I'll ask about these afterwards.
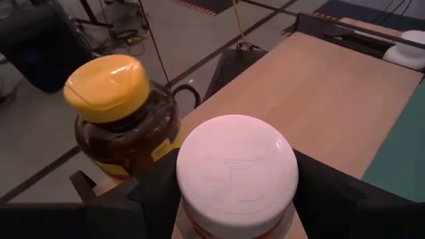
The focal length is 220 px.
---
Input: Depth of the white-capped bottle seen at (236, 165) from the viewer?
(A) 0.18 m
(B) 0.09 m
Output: B
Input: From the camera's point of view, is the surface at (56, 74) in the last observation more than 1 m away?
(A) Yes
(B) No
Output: A
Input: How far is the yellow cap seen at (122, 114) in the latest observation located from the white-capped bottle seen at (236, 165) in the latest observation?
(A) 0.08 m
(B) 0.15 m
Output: A
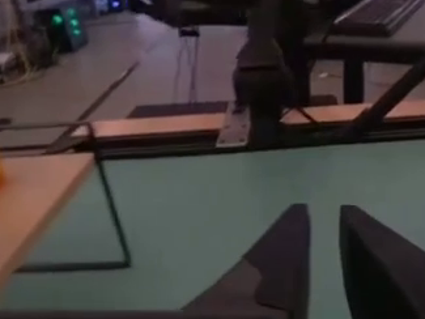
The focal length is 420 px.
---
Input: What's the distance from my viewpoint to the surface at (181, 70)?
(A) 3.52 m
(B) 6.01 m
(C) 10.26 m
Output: A
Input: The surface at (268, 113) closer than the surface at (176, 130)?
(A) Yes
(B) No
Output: A
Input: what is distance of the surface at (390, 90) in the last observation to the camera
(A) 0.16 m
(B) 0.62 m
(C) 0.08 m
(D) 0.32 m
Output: B
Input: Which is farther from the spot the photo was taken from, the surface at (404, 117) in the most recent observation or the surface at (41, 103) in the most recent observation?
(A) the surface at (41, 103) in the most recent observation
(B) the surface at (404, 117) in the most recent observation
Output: A
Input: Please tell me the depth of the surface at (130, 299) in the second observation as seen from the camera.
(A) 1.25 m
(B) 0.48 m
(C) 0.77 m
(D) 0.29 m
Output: B
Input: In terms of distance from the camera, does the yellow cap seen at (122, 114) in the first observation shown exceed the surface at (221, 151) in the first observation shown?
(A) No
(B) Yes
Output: B
